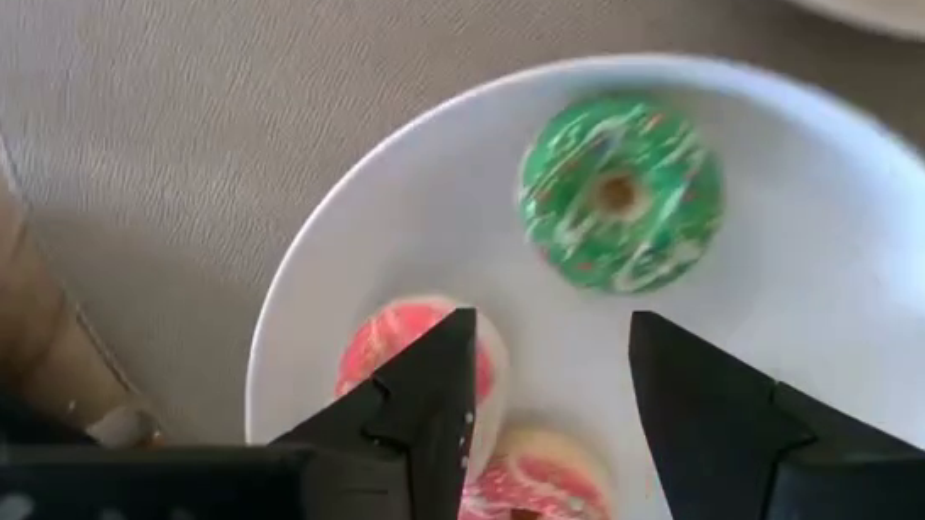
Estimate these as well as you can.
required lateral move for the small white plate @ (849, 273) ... Right
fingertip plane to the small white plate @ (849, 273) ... 37mm
